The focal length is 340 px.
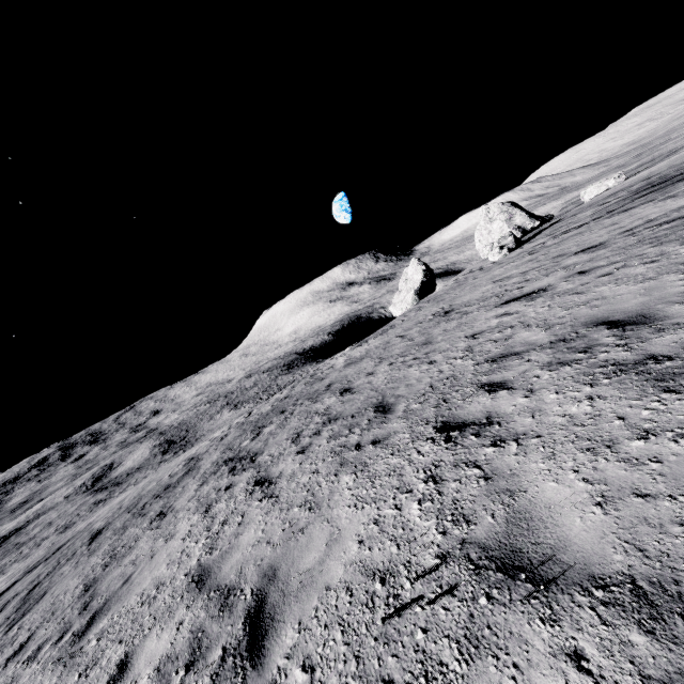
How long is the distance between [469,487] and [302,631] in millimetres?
2010

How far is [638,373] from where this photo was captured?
11.9 ft

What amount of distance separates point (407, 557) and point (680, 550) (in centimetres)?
185

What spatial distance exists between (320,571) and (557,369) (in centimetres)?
389

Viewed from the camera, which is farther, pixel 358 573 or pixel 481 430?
pixel 481 430

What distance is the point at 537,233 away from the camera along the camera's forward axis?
82.0 ft

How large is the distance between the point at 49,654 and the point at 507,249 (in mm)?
25035

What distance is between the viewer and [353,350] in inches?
789

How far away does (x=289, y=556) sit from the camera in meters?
4.08

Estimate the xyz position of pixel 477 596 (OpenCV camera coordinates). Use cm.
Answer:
(97, 184, 246)

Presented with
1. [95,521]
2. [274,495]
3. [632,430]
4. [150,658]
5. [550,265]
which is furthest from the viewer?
[95,521]

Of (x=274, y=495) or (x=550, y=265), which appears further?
(x=550, y=265)

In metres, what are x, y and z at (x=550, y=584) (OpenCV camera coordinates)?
(1.39, 1.61, 2.27)

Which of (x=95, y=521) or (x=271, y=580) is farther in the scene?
(x=95, y=521)

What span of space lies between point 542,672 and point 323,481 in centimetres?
373

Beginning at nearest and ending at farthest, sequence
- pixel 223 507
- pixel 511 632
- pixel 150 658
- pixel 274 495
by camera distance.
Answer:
pixel 511 632
pixel 150 658
pixel 274 495
pixel 223 507

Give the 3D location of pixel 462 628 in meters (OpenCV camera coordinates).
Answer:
(0.82, 1.95, 2.33)

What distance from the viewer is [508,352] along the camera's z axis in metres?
6.12

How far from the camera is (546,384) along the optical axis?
4410 mm

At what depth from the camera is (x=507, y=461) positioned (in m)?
3.53

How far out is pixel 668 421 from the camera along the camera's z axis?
114 inches

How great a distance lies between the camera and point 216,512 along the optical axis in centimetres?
672

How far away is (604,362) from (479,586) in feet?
10.3
